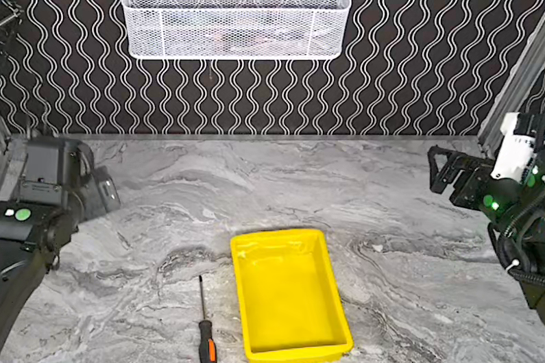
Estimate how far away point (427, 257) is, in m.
1.03
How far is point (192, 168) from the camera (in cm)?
118.7
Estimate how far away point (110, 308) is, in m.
0.96
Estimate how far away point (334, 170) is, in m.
1.17
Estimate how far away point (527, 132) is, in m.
0.65
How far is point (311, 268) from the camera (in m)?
1.01
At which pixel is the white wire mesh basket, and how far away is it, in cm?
(252, 16), 61.6 cm
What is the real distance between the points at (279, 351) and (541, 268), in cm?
42.3
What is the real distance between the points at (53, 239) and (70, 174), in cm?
9.6
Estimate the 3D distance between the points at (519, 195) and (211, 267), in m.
0.57
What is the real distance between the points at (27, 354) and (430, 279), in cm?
76.4
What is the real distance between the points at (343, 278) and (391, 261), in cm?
10.8
